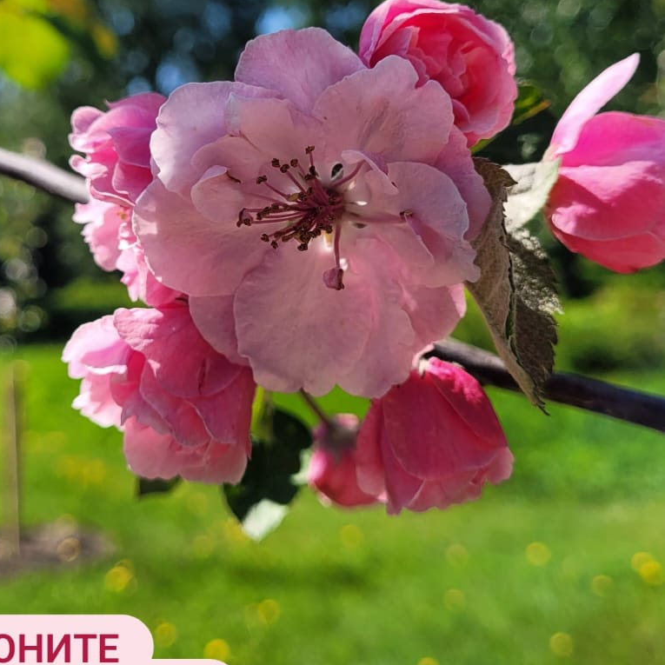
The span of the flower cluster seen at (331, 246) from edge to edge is 84 millimetres.
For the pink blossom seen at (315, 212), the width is 46 millimetres.
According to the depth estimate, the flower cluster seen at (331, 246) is 182 millimetres from the camera.
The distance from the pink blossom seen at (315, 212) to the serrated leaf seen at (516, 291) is 30 millimetres.
